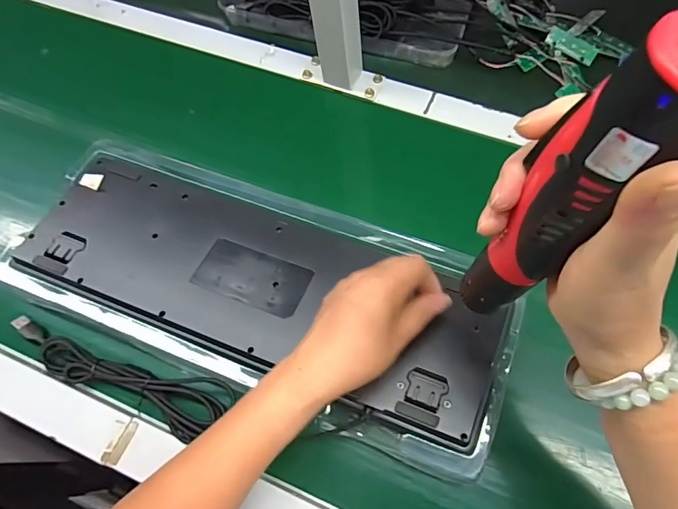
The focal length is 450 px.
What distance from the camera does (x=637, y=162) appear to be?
129 mm

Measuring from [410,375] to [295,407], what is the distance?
107 millimetres

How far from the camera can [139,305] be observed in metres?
0.405

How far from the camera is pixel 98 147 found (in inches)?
20.12

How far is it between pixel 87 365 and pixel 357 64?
41.8 cm

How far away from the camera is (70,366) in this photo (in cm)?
42.5

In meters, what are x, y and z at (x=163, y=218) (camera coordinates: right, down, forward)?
(-0.167, -0.034, 0.452)

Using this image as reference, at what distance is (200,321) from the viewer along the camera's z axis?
395mm

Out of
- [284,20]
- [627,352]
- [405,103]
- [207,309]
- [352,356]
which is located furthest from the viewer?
[284,20]

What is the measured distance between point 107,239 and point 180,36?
1.078ft

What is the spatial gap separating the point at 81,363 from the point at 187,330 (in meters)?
0.105

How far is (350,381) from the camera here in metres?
0.300

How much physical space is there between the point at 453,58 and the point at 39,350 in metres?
0.545

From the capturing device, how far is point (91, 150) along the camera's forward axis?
1.657 feet

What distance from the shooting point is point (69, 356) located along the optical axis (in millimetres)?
432

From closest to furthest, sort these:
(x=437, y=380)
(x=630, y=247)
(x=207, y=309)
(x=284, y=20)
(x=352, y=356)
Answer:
(x=630, y=247) → (x=352, y=356) → (x=437, y=380) → (x=207, y=309) → (x=284, y=20)

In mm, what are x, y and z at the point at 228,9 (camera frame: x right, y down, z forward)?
(-143, -323, 614)

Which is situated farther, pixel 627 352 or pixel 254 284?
pixel 254 284

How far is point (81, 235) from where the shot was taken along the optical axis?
1.483ft

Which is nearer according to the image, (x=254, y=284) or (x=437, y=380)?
(x=437, y=380)

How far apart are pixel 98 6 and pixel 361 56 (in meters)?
0.401

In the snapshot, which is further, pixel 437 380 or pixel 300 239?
pixel 300 239

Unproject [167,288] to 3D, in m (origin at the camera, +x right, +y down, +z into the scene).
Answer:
(-0.148, 0.030, 0.410)
